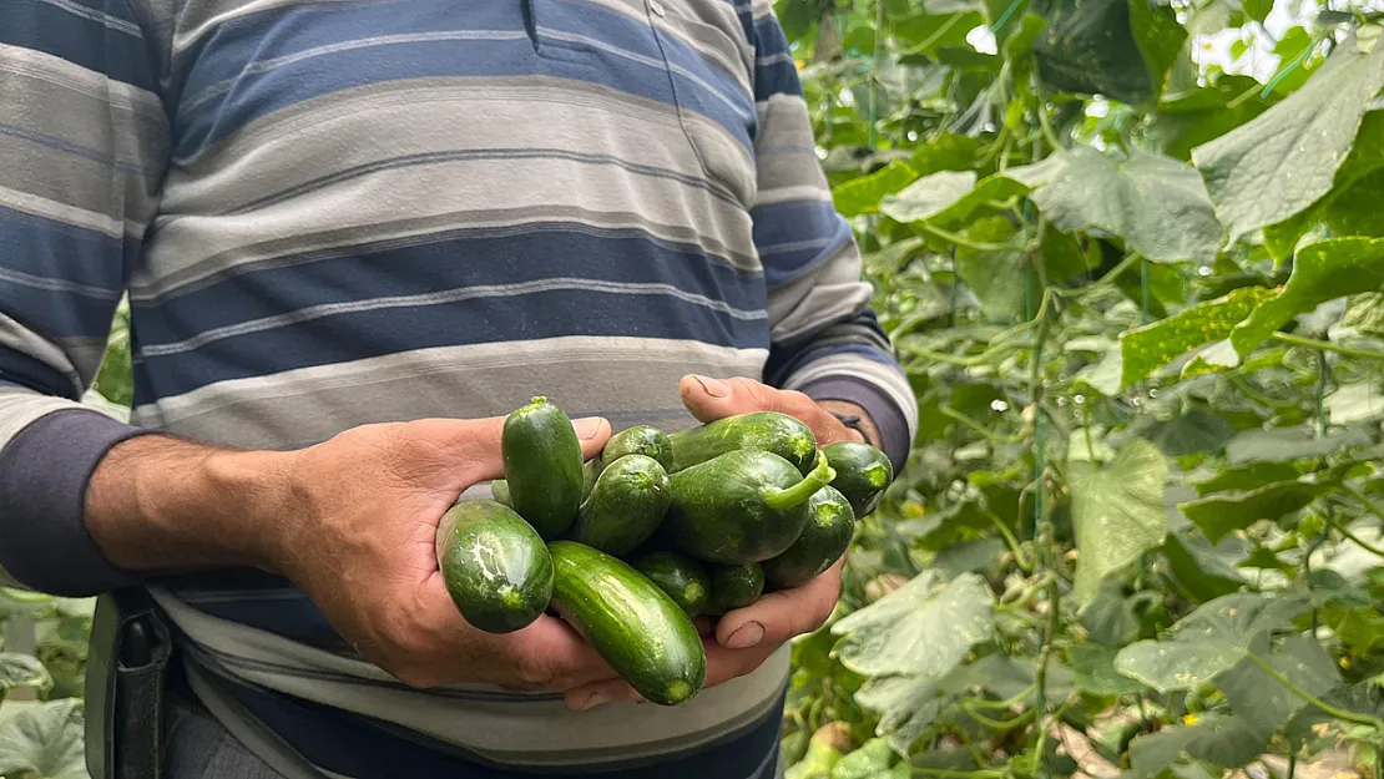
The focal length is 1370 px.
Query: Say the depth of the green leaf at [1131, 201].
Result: 41.6 in
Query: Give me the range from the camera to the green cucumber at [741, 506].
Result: 24.8 in
